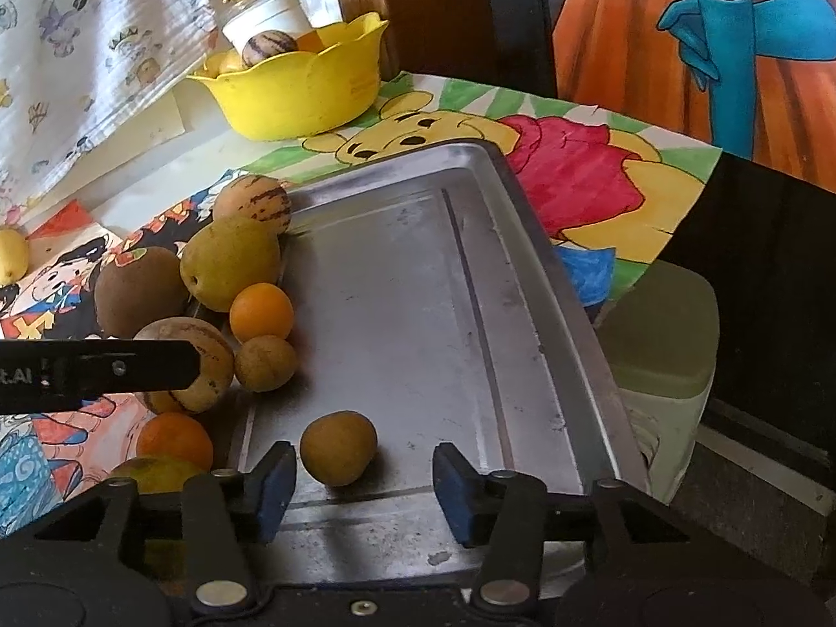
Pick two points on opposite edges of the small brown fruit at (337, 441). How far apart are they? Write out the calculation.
Physical size: about 2.7 cm
Endpoints: (328, 414), (351, 484)
Size in pixels = sqrt((351 - 328)^2 + (484 - 414)^2) = 74 px
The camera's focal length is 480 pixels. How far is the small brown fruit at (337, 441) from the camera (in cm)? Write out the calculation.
Distance = focal length * physical size / size in pixels = 480 * 2.7 / 74 = 17.5 cm
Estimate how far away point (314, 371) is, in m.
0.228
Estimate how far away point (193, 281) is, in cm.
25.2
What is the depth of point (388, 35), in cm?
49.7
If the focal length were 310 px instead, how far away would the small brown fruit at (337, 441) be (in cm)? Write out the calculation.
Distance = focal length * physical size / size in pixels = 310 * 2.7 / 74 = 11.3 cm
